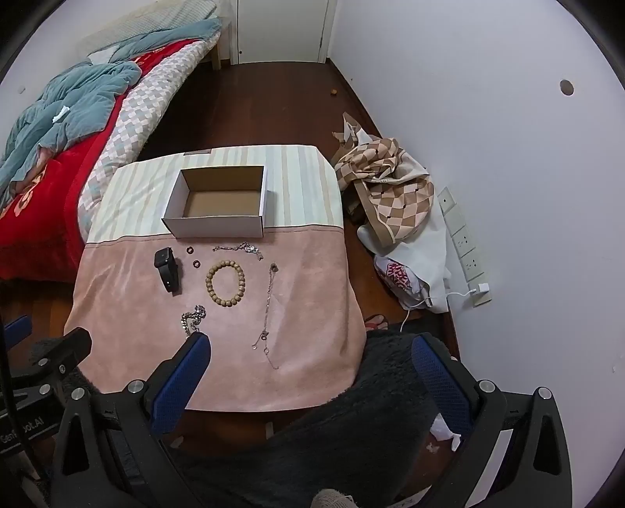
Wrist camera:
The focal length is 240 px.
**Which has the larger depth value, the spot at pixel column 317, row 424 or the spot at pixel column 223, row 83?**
the spot at pixel column 223, row 83

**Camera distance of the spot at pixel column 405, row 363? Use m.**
0.303 m

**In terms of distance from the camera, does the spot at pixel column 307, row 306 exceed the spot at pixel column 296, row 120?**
no

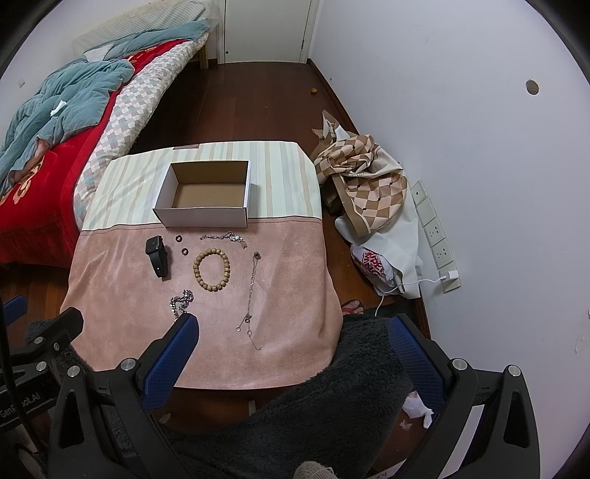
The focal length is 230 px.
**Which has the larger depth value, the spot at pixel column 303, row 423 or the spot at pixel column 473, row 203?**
the spot at pixel column 473, row 203

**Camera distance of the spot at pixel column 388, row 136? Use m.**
0.915 m

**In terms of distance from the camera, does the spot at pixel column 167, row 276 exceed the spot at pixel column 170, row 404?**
no

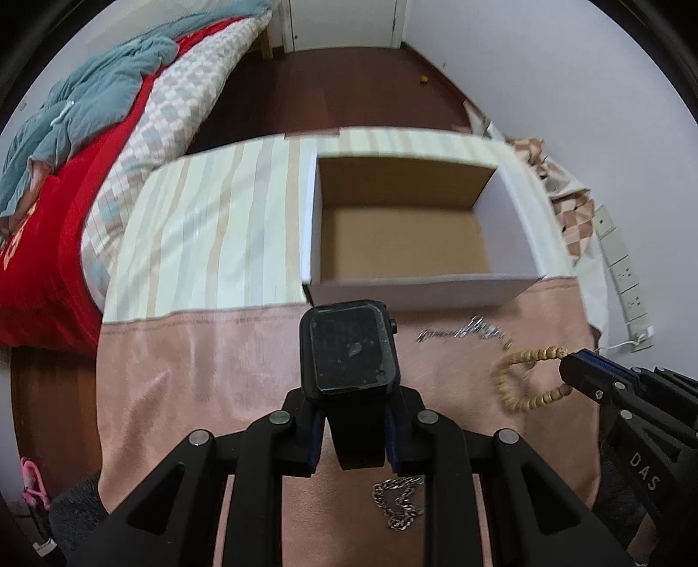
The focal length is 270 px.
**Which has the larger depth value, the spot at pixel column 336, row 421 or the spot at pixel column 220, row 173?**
the spot at pixel column 220, row 173

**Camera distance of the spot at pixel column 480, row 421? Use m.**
0.194 m

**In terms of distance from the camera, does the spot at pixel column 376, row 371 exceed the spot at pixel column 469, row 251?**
no

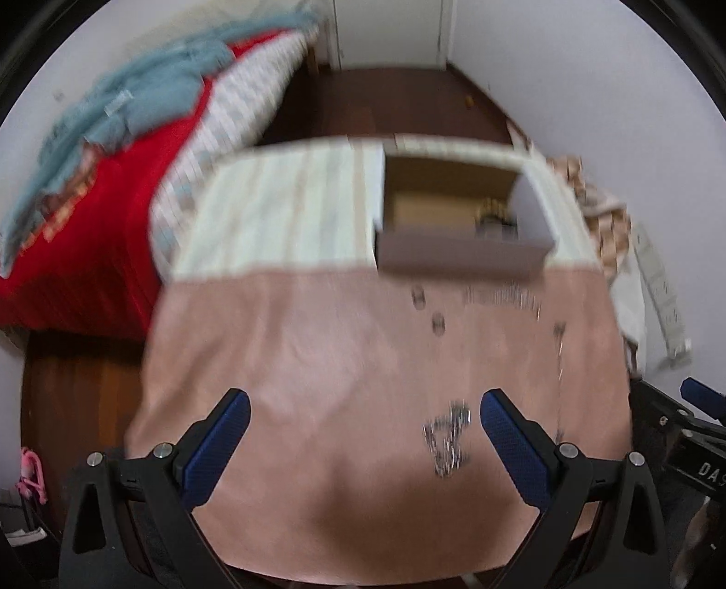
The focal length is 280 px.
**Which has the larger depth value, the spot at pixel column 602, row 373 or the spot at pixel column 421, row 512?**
the spot at pixel column 602, row 373

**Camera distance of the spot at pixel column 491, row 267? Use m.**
0.262 m

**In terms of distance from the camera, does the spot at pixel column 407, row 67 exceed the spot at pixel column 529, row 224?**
yes

